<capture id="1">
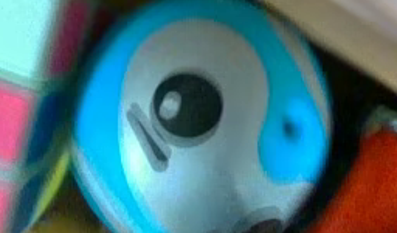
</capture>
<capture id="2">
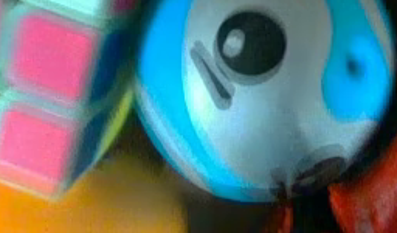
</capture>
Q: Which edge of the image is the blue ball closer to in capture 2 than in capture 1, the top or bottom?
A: top
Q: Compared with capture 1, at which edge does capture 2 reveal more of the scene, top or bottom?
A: bottom
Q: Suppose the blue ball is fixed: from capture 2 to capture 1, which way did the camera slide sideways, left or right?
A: right
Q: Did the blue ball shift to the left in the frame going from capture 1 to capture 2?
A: no
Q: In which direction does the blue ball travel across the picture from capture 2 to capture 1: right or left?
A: left
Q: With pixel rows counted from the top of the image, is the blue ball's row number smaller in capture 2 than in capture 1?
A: yes
